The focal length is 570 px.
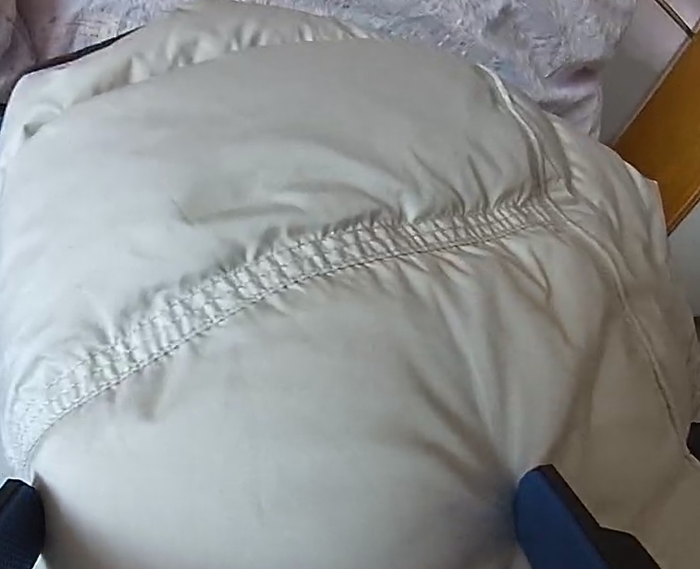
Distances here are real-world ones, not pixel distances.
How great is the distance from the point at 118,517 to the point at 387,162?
10.5cm

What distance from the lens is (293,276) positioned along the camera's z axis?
0.399 feet

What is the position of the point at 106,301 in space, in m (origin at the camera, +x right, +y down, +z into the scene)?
(-0.053, 0.003, 0.117)

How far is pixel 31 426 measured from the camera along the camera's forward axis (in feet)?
0.353

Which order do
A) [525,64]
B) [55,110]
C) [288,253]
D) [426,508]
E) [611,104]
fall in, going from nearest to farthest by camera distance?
[426,508], [288,253], [55,110], [525,64], [611,104]

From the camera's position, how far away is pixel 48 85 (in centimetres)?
16.1

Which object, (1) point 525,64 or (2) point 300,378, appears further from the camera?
(1) point 525,64

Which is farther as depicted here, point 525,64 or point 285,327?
point 525,64

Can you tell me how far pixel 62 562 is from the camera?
9.6cm

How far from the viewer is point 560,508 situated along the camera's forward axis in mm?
94

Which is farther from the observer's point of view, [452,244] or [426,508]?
[452,244]

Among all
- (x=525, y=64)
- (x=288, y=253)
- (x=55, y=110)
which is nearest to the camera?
(x=288, y=253)

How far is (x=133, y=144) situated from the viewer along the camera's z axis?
0.139 meters

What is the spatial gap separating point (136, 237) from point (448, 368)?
76 millimetres

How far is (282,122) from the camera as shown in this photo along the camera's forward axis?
0.476 ft

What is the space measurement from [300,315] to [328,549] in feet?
0.153

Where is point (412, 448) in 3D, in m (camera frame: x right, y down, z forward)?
(0.013, 0.032, 0.108)

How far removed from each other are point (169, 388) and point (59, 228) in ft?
0.186

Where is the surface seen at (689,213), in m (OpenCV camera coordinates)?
(0.917, -0.200, 1.333)

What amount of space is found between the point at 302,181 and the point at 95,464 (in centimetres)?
7.9

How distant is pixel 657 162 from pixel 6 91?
59.69 inches

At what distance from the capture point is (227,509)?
0.315 feet

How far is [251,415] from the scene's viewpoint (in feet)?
0.343
